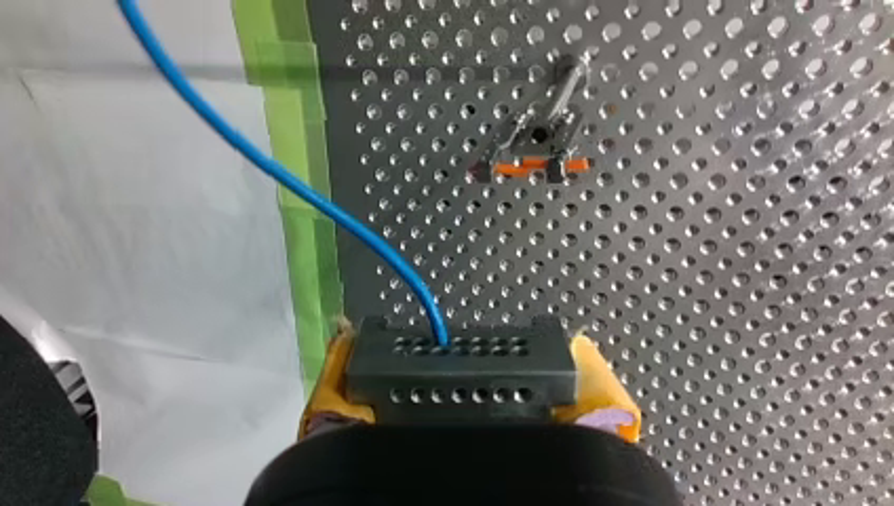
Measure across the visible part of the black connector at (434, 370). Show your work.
Real span: about 4.0 cm
Endpoints: (346, 370), (574, 370)
Span in the image = 574 - 346 = 228 px
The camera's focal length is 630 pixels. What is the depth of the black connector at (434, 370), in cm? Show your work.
Depth = focal length * real span / span in the image = 630 * 4.0 / 228 = 11.1 cm
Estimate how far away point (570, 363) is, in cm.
11.1
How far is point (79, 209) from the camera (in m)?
0.510
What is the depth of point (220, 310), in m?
0.516
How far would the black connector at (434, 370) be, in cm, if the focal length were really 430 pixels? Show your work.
Depth = focal length * real span / span in the image = 430 * 4.0 / 228 = 7.5 cm
